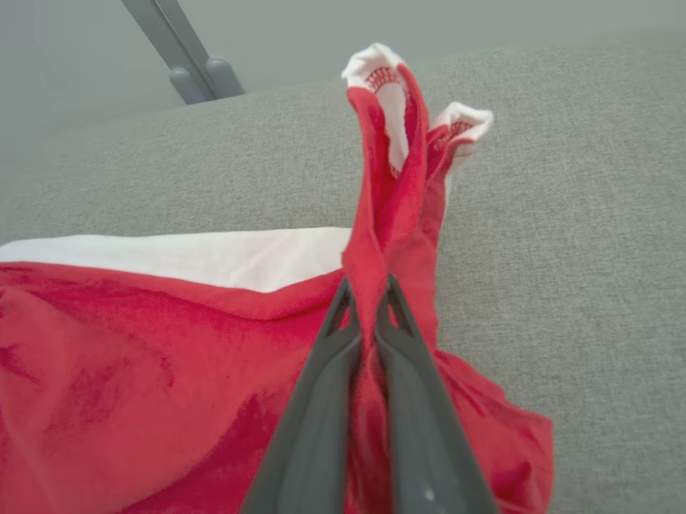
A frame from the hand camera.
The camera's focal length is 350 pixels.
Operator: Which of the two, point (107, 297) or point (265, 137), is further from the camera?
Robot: point (265, 137)
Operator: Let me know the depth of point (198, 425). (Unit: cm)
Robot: around 14.7 centimetres
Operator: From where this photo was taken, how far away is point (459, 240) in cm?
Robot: around 18.0 centimetres
